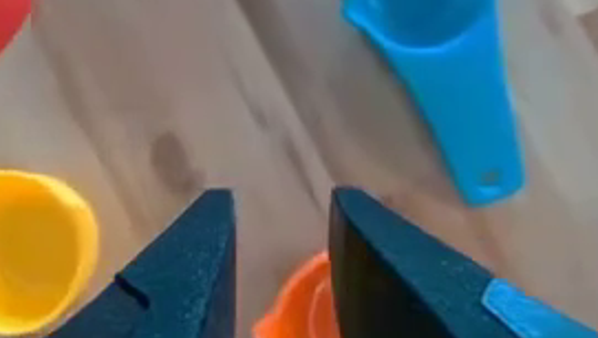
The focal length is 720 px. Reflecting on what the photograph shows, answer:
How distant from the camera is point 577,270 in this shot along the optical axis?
33.9cm

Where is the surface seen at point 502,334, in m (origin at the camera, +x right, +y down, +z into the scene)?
(0.018, 0.014, 0.067)

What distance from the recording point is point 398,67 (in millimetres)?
314

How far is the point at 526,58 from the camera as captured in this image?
13.24 inches

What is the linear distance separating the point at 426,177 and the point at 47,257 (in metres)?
0.18

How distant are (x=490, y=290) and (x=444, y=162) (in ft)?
0.88

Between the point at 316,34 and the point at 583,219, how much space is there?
0.15 metres

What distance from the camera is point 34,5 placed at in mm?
348

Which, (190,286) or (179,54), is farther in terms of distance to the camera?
(179,54)

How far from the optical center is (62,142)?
350 mm

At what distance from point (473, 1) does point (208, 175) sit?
145mm

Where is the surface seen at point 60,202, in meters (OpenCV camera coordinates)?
(-0.107, 0.015, 0.313)

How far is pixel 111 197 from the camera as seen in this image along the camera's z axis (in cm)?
35.0

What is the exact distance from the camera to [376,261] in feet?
0.28

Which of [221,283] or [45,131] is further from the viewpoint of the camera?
[45,131]

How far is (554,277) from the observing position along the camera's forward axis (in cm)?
33.9

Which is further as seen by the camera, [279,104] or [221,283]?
[279,104]

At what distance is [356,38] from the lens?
340mm

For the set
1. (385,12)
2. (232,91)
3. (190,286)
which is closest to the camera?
(190,286)

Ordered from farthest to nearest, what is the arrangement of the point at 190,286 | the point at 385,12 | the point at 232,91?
the point at 232,91 > the point at 385,12 > the point at 190,286

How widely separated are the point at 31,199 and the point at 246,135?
105 mm

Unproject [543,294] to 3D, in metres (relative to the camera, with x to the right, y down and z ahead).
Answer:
(0.108, 0.055, 0.340)

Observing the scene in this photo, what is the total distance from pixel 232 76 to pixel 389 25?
3.09 inches
